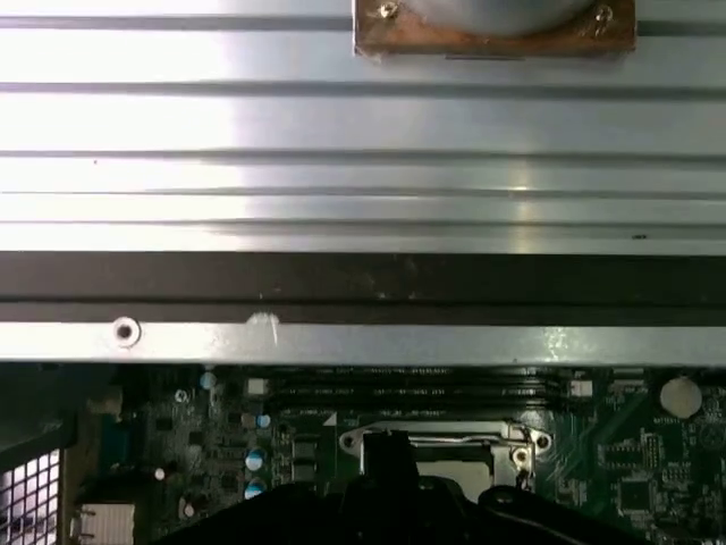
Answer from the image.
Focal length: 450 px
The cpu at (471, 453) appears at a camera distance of 21.2 cm.
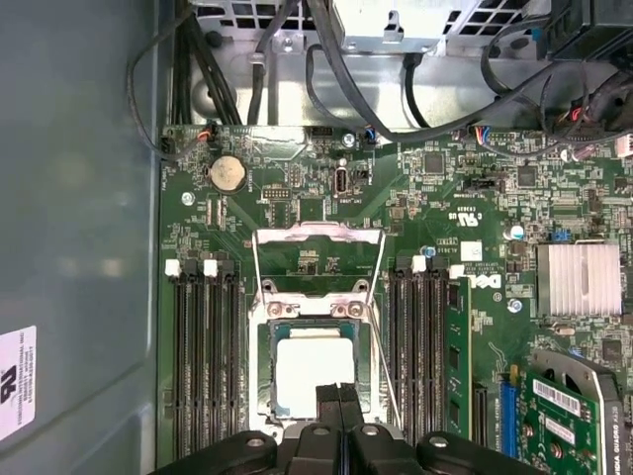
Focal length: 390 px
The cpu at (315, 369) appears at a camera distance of 22.0 cm.
